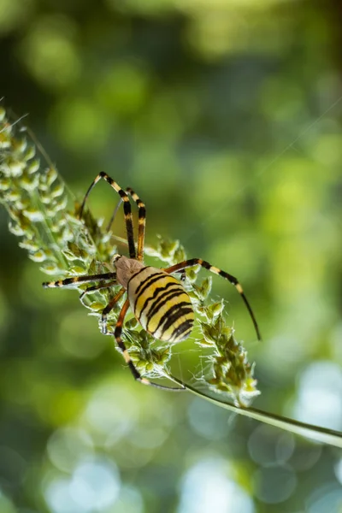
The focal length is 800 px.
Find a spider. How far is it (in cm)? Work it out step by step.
Pixel: (147, 286)
Opposite edges: (87, 191), (183, 387)
Apparent size = √((183 - 87)² + (387 - 191)²) = 218 px
True size ≈ 3.5 cm
Distance from the camera = focal length × true size / apparent size = 800 × 3.5 / 218 = 12.8 cm
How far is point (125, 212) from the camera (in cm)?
15.8
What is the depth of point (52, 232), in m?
0.124
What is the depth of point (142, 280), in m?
0.133
